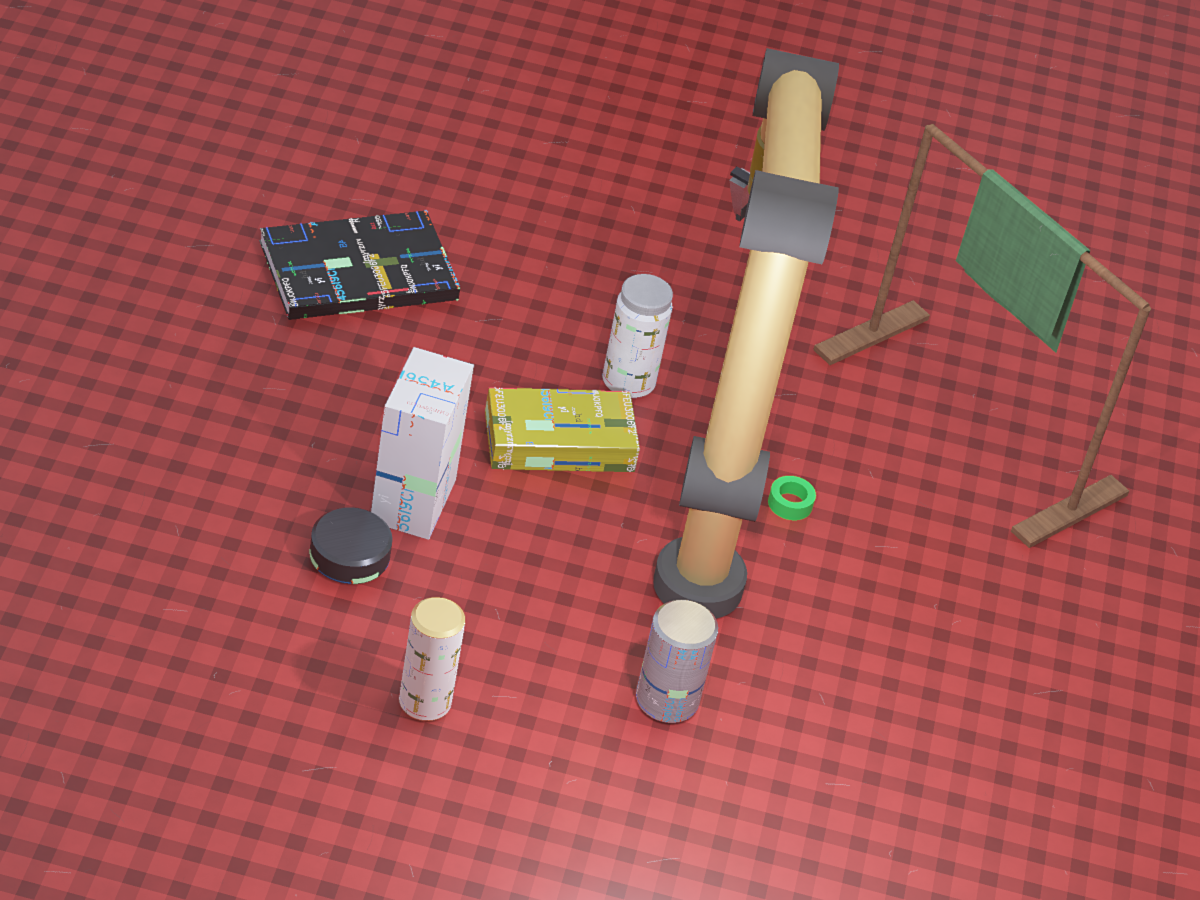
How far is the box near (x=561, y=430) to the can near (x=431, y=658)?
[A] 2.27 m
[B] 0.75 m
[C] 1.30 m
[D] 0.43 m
[D]

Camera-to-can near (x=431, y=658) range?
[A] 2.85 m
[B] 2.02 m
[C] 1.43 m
[A]

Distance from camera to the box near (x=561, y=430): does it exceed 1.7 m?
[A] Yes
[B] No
[A]

